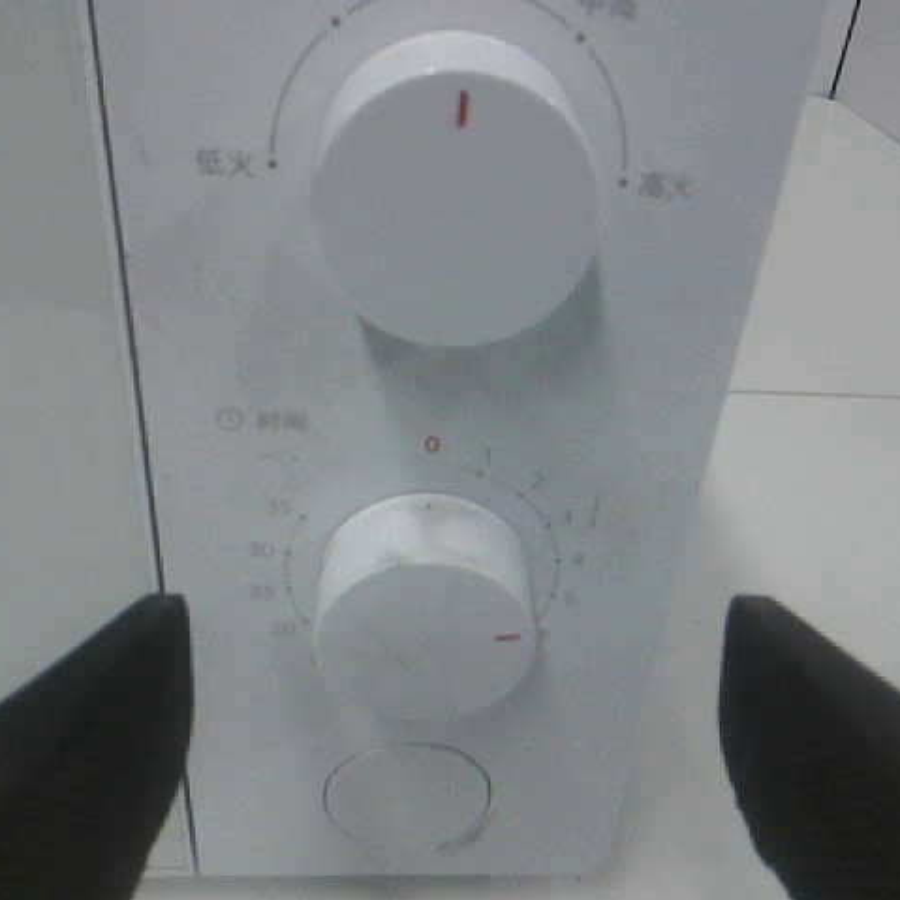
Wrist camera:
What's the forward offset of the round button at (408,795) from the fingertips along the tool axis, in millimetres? 57mm in the pointing direction.
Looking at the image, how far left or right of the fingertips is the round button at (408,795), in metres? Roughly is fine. For the round button at (408,795): 0.01m left.
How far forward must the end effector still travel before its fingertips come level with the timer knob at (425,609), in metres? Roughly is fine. About 0.03m along the axis.
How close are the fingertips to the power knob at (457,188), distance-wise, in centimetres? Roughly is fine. I estimate 6cm.
